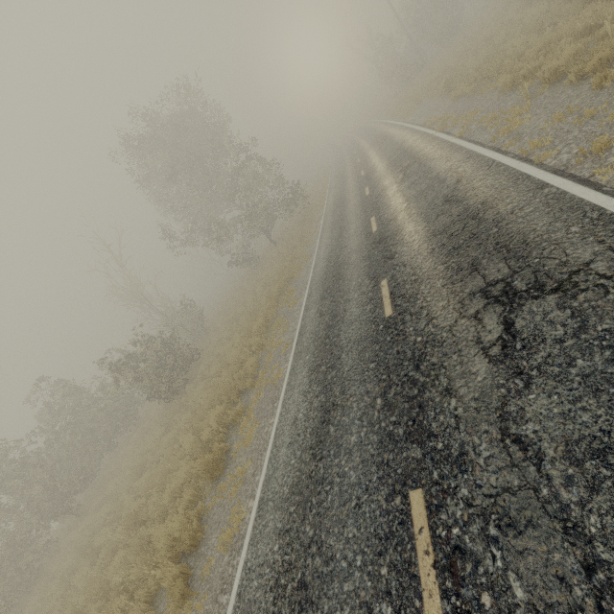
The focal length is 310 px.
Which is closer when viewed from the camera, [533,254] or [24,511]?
[533,254]

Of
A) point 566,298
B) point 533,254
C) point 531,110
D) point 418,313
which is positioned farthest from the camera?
point 531,110

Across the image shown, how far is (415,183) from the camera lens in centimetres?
1059

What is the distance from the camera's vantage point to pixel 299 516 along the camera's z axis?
15.7ft

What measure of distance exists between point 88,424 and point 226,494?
1911cm

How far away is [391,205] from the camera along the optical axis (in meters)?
10.9

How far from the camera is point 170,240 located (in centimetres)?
2480

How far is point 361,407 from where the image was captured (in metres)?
5.27

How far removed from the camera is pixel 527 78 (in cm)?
961

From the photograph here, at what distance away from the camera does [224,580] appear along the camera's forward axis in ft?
17.9

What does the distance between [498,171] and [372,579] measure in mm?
8060

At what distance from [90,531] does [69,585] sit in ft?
8.48

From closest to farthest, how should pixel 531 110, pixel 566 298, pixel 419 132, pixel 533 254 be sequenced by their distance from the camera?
pixel 566 298
pixel 533 254
pixel 531 110
pixel 419 132

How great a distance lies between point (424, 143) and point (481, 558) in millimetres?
14489

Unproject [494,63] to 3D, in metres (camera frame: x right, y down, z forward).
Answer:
(7.39, -9.59, 12.10)

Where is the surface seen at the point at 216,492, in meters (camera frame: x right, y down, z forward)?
(-2.30, 4.71, 7.80)

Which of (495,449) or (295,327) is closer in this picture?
(495,449)

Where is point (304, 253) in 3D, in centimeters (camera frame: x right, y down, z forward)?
(-14, -319, 1839)

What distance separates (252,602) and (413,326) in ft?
16.1

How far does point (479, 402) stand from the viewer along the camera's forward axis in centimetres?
371

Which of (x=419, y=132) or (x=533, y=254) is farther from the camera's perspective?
(x=419, y=132)

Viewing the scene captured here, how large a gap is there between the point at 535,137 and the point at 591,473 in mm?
7609

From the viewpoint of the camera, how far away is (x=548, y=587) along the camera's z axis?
2340mm
